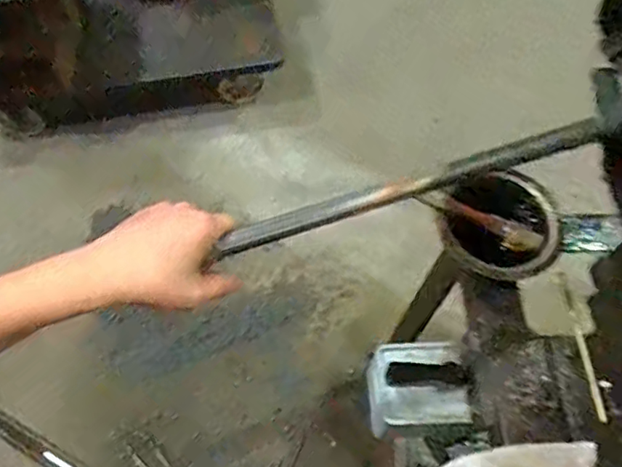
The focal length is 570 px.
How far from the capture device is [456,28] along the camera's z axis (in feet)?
4.919

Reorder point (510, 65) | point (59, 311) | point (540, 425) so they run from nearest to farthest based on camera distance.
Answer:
1. point (59, 311)
2. point (540, 425)
3. point (510, 65)

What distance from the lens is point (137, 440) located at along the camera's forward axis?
1.199 metres

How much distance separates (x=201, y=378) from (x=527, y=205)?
0.879m

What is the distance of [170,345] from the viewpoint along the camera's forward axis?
1.279 meters

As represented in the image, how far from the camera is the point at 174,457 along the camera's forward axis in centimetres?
120.8

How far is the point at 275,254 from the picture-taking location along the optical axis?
141.7cm

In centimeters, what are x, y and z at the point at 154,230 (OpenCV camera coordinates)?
(-10.7, -0.2, 38.3)

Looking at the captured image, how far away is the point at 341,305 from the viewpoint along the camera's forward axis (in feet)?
4.604

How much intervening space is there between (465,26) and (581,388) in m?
1.156

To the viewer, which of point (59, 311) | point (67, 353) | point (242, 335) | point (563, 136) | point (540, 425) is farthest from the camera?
point (242, 335)

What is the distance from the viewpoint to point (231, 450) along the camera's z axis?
48.04 inches

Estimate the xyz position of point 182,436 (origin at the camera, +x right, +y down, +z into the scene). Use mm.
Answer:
(-279, 440, 1225)

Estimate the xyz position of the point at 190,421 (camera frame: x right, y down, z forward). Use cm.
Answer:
(-26.4, 41.2, 123.7)

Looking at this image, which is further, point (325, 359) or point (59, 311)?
point (325, 359)

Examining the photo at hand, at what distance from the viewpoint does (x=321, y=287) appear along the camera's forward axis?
1.400 meters

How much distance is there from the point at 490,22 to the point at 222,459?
1244 mm

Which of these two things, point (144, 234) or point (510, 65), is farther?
point (510, 65)

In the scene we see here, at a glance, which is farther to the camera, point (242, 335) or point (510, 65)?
point (510, 65)

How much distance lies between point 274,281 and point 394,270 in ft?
1.013

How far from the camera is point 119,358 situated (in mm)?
1226

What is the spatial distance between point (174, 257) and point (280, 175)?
132.9 centimetres

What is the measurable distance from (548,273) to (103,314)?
3.018 feet
